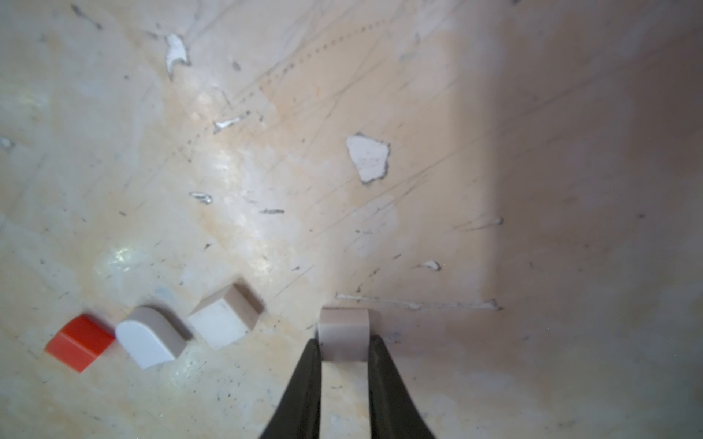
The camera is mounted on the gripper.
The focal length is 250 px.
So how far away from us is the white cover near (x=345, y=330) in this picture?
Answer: Approx. 3.4 in
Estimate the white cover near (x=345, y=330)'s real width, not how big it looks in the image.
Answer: Approx. 0.7 in
